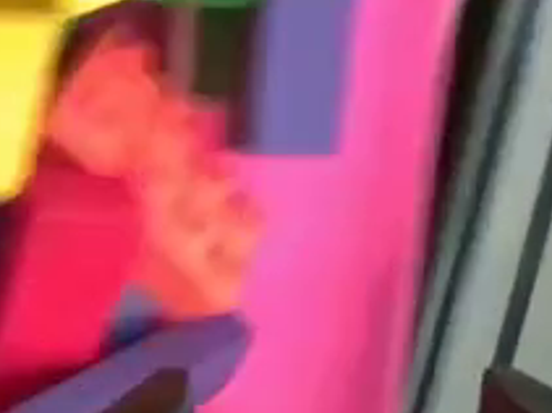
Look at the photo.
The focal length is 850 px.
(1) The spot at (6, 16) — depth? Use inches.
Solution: 4.7 inches
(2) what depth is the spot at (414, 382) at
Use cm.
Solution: 28.0 centimetres
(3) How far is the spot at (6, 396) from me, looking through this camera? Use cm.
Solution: 18.1 centimetres
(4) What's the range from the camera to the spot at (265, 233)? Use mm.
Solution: 220 millimetres
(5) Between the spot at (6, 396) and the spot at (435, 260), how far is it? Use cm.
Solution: 14.5 centimetres
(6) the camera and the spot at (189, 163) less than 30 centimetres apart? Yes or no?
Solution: Yes
